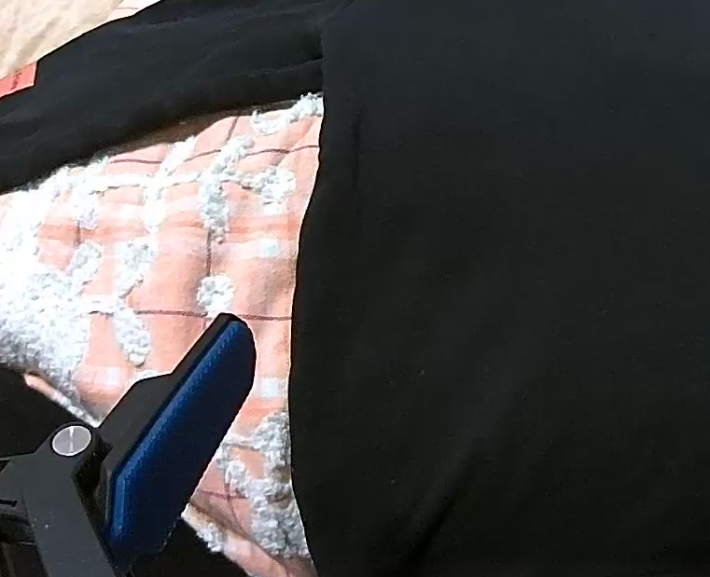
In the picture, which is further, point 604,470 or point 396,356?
point 396,356

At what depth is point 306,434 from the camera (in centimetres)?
21.0

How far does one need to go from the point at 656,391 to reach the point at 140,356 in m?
0.201

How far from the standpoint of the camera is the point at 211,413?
0.343 feet

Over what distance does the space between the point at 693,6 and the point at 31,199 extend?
1.211ft

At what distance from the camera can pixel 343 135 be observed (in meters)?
0.229

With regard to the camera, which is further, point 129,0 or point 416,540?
point 129,0

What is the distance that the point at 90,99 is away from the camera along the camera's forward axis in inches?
11.34

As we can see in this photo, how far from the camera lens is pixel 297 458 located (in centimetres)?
21.0

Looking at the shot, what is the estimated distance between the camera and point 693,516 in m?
0.160

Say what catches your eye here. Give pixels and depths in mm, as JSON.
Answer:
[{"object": "peach checked blanket", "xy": [132, 279], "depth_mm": 245}, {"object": "black sweater", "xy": [635, 167], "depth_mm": 207}]

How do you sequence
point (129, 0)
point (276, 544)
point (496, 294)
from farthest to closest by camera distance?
point (129, 0) > point (276, 544) > point (496, 294)

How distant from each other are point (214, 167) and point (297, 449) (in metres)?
0.128

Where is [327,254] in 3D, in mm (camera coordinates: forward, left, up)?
(220, 10, 13)

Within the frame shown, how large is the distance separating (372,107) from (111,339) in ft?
0.504

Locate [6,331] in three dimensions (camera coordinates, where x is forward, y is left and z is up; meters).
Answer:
(0.248, 0.173, -0.030)

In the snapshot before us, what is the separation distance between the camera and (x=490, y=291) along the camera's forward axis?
0.671ft

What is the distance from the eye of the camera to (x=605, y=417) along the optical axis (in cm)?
18.0
